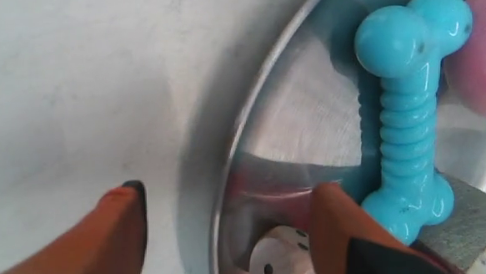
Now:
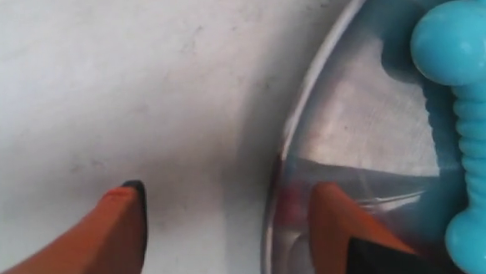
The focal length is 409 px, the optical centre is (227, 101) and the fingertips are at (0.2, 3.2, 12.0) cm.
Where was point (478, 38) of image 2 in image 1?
[409, 38]
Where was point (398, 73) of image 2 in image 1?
[340, 66]
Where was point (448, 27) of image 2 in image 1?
[388, 26]
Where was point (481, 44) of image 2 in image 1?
[411, 44]
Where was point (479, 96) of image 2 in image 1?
[403, 89]
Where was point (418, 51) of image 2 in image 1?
[361, 45]
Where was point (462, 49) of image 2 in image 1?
[396, 47]
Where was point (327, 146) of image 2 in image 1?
[271, 136]
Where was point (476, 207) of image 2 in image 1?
[388, 187]
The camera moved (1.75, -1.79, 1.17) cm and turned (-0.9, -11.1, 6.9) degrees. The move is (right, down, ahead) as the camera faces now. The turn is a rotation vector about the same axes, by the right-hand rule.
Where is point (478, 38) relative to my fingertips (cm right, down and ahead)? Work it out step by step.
Match in image 1: (409, 38)
Lens distortion: small
Corrected for the turn = (409, 38) rotated by (0.9, 11.1, -6.9) degrees = (504, -5)
Shift in y = -5 − 38 = -43 px
Pixels from centre = -5 − 101 = -106 px
Depth = (focal length × move down − pixels from centre × move ahead) / shift = (409 × (-1.79) − (-106) × 1.17) / (-43) = (-732.11 − (-124.02)) / (-43) = -608.09 / (-43) = 14.1 cm
Right of the camera ≈ 8.5 cm
Down from the camera ≈ -2.1 cm
From the fingertips = (right, down, depth) − fingertips = (8.5, -2.1, 14.1) − (0.2, 3.2, 12.0) = (8.3, -5.3, 2.1) cm
Would the fingertips close on that exact spot? no
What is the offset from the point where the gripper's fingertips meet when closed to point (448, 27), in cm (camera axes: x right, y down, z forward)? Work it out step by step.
Match in image 1: (388, 26)
Lens distortion: small
Corrected for the turn = (388, 26) rotated by (0.9, 11.1, -6.9) degrees = (477, -15)
Shift in y = -15 − 27 = -42 px
Pixels from centre = -15 − 101 = -116 px
Depth = (focal length × move down − pixels from centre × move ahead) / shift = (409 × (-1.79) − (-116) × 1.17) / (-42) = (-732.11 − (-135.72)) / (-42) = -596.39 / (-42) = 14.2 cm
Right of the camera = (x − centre x) × depth / focal length = (448 − 227) × 14.2 / 409 = 7.7 cm
Down from the camera = (y − centre y) × depth / focal length = (27 − 101) × 14.2 / 409 = -2.6 cm
From the fingertips = (right, down, depth) − fingertips = (7.7, -2.6, 14.2) − (0.2, 3.2, 12.0) = (7.5, -5.8, 2.2) cm
Would the fingertips close on that exact spot? no
